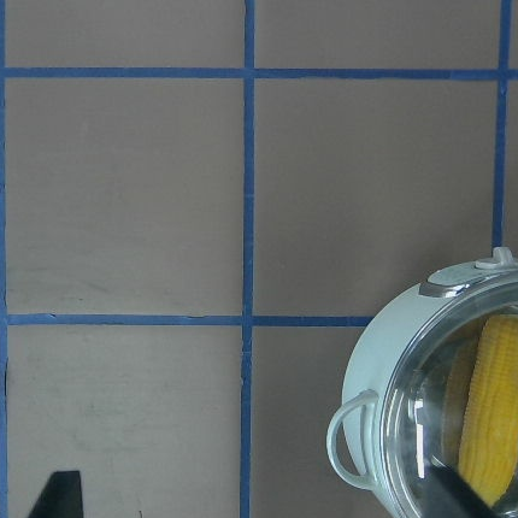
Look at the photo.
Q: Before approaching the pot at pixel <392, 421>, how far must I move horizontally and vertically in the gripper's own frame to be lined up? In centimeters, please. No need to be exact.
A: right: 13 cm and down: 7 cm
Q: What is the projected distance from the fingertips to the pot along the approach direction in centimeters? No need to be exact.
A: ~25 cm
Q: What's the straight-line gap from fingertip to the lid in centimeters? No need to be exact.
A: ~37 cm
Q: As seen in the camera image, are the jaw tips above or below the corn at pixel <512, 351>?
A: below
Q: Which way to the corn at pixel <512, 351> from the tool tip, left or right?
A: right
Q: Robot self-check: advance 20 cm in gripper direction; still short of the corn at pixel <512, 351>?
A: yes
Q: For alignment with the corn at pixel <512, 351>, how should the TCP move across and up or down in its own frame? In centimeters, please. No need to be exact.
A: right: 24 cm and down: 3 cm
